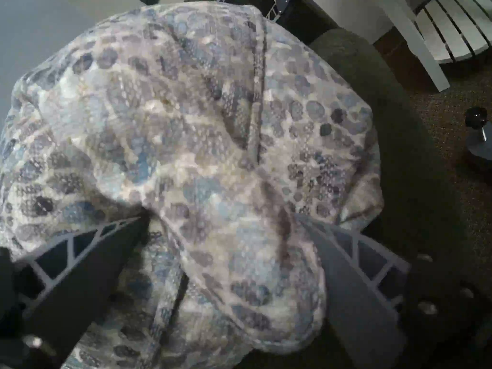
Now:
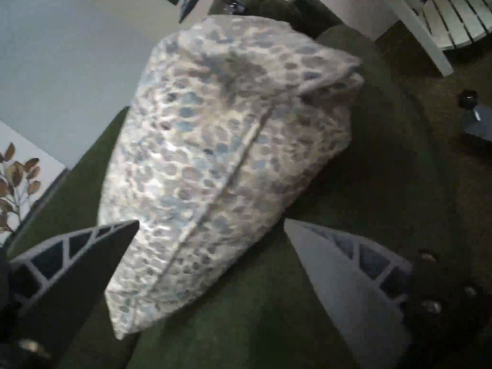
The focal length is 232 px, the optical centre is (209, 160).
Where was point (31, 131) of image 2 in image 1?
out of view
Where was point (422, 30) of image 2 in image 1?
[418, 39]
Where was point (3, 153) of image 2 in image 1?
out of view
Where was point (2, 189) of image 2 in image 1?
out of view
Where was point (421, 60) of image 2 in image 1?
[413, 73]
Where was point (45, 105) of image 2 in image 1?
[4, 112]
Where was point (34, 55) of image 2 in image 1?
out of view
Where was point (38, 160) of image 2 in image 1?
out of view
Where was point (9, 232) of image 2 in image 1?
out of view
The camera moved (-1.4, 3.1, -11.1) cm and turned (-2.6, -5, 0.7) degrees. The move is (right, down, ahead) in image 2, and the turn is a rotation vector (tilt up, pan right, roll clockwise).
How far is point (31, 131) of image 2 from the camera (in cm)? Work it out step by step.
In image 1: out of view, so can't triangulate
Depth by eye ≈ 102.6 cm
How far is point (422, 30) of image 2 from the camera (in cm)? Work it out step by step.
In image 1: (418, 39)
Lens distortion: too large to triangulate
Depth by eye ≈ 62.4 cm
